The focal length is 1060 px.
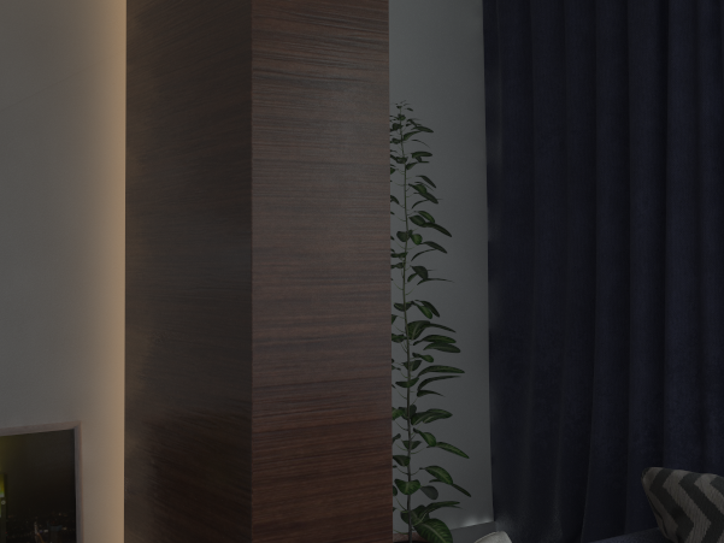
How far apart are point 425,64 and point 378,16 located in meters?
1.37

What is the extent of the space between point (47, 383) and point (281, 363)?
1214mm

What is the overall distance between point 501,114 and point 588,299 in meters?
0.92

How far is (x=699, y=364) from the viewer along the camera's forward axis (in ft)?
12.1

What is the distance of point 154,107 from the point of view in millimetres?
3622

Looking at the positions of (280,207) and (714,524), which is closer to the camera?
(714,524)

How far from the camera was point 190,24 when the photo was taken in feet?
11.0

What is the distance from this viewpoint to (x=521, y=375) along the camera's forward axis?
15.0ft

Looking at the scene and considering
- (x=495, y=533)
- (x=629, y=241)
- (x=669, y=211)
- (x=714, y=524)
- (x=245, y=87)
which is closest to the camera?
(x=495, y=533)

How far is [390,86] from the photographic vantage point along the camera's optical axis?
4.45m

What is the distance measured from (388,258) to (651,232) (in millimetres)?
1177

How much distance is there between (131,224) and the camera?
3.82 meters

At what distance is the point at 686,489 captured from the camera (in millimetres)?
2487

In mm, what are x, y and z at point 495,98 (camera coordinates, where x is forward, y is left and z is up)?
(4658, -593, 770)

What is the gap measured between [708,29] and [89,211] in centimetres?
230

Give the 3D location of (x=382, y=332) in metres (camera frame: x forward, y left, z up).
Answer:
(3.20, -0.06, -0.18)

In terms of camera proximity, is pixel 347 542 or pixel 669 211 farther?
pixel 669 211

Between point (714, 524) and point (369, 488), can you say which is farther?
point (369, 488)

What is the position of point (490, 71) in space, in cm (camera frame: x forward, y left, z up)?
(468, -57, 89)

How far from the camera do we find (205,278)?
10.7ft

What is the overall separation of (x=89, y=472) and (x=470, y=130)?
82.3 inches

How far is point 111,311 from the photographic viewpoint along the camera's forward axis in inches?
157

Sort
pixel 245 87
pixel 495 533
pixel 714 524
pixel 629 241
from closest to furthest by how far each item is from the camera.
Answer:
1. pixel 495 533
2. pixel 714 524
3. pixel 245 87
4. pixel 629 241
